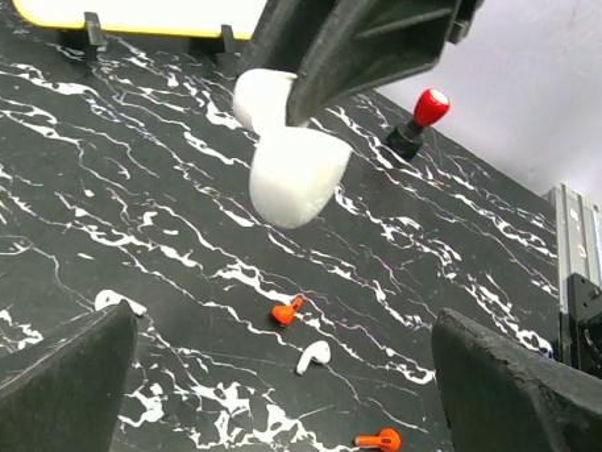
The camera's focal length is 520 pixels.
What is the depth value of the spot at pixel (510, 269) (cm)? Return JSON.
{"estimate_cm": 57.1}
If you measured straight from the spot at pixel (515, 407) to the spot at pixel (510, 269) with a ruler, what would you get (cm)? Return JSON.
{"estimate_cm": 51.4}
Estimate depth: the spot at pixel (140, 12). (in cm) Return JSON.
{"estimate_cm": 50.9}
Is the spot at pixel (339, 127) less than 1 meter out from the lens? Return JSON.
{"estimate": true}
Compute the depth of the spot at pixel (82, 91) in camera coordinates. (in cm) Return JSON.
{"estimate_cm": 45.7}
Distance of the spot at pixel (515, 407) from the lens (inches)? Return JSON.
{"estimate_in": 3.7}
